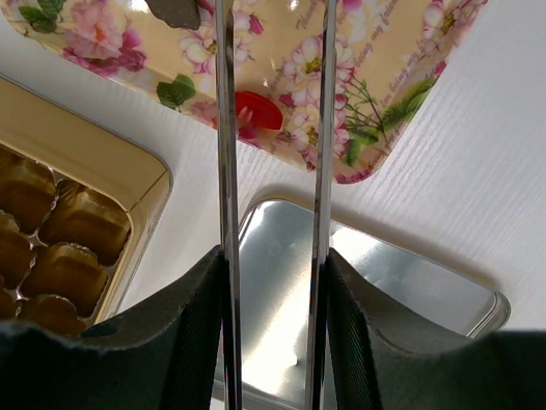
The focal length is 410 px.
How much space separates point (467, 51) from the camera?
0.200 metres

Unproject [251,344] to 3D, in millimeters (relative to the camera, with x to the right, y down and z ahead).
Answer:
(-16, 104, 305)

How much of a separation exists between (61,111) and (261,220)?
5.15 inches

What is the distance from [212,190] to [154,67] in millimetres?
77

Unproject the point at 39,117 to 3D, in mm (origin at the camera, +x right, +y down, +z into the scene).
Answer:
(-123, -46, 215)

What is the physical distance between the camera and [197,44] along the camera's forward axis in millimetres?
210

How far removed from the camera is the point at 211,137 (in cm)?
23.5

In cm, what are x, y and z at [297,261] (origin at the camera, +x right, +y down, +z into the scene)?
(1.6, 3.7, 26.7)

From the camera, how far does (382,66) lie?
206 mm

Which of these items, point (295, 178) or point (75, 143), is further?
point (295, 178)

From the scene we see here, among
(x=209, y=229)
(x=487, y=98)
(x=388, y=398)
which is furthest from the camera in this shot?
(x=209, y=229)

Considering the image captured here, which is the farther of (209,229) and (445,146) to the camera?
(209,229)

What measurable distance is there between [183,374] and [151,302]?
0.022m

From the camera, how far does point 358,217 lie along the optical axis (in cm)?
24.9

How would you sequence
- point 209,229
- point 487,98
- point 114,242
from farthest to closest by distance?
point 209,229 > point 114,242 > point 487,98

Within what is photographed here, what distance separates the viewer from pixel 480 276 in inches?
10.21

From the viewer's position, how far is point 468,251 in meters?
0.252

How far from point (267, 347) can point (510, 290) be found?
0.174 meters

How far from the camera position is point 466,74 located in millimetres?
205

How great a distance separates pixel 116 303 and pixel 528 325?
0.283 meters

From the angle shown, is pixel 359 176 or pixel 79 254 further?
pixel 79 254

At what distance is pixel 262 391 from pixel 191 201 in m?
0.174

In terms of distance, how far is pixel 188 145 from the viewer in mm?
239
